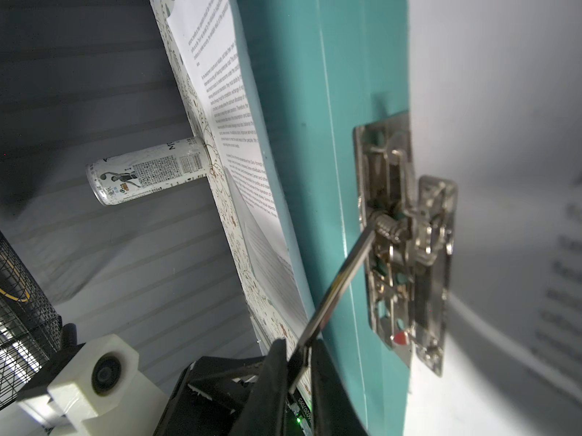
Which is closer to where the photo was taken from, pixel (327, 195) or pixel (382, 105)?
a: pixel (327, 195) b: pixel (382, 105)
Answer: b
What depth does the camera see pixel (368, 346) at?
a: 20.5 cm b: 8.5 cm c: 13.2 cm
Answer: c
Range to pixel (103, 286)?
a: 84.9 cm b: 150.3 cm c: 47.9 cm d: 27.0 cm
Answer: c
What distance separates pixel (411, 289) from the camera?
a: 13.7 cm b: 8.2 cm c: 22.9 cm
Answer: b
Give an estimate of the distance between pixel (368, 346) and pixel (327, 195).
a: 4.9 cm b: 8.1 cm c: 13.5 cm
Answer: b
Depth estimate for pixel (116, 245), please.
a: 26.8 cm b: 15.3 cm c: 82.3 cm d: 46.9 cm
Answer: d
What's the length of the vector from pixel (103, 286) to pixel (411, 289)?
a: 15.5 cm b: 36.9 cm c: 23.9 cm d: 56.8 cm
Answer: d
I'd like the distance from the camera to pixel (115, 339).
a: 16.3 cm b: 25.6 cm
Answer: a
